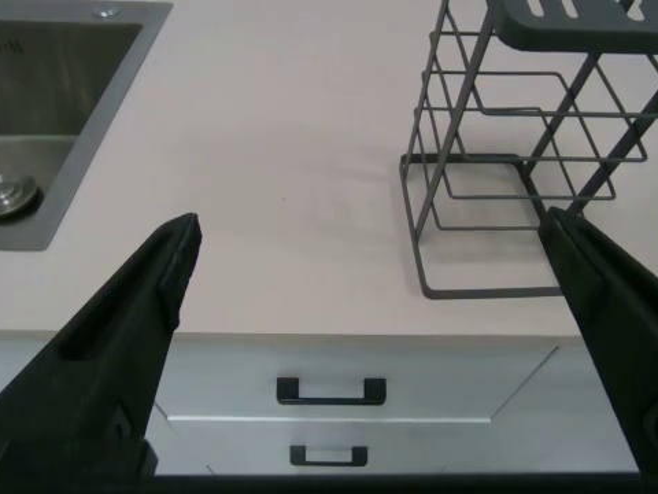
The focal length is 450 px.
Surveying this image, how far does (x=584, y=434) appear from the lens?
54.9 centimetres

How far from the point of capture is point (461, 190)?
43.0 cm

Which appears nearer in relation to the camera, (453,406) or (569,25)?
(569,25)

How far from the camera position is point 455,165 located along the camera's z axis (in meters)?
0.454

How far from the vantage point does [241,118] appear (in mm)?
495

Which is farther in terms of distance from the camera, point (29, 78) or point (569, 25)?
point (29, 78)

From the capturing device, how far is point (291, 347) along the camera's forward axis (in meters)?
0.375

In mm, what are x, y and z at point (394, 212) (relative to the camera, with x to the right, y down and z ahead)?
(60, -32, 410)

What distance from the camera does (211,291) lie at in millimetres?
360

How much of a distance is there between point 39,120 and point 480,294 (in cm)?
74.1

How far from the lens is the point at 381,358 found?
392mm

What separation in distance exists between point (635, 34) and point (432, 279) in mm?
214

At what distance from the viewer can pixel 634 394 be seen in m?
0.090

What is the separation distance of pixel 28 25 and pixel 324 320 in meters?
0.639

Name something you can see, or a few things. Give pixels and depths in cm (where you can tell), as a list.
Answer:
- sink (124, 69): 55.6 cm
- rack (562, 137)

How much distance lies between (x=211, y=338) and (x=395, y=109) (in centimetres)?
32.8

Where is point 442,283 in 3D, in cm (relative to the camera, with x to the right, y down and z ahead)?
(9.2, 3.0, 36.2)

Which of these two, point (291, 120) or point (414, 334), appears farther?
point (291, 120)
